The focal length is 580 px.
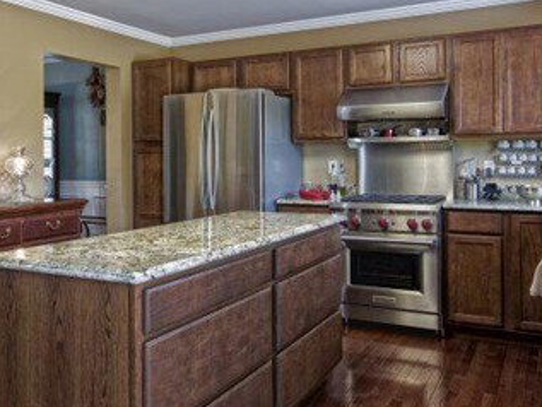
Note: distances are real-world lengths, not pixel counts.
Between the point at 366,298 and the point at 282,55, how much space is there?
2127mm

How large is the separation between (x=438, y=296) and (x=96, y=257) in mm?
2988

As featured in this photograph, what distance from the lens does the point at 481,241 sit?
13.8ft

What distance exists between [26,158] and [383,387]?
9.15 ft

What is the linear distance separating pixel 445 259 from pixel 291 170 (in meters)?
1.47

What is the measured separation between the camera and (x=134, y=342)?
1678 millimetres

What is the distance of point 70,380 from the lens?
69.7 inches

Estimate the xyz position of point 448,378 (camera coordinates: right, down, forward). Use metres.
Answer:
(1.00, 0.99, 3.51)

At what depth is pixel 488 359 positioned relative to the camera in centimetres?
385

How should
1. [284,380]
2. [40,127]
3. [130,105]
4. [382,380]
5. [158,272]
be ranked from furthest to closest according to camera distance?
[130,105] → [40,127] → [382,380] → [284,380] → [158,272]

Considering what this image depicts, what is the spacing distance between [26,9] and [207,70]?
175cm

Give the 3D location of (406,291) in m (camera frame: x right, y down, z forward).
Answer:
(0.96, 0.62, 4.36)

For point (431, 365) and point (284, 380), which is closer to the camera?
point (284, 380)

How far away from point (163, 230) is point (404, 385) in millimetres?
1694

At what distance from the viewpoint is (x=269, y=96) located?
15.3ft

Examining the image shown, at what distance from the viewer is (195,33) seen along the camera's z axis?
17.9 ft

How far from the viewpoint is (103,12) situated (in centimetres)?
456

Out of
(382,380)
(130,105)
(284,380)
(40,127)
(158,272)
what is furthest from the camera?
(130,105)

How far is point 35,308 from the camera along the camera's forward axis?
1.81 meters

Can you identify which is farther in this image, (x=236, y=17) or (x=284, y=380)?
(x=236, y=17)

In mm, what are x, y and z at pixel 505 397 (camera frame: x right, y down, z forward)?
(1206, 1001, 3255)

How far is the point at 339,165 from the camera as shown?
16.8 feet

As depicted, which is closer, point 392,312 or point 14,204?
point 14,204
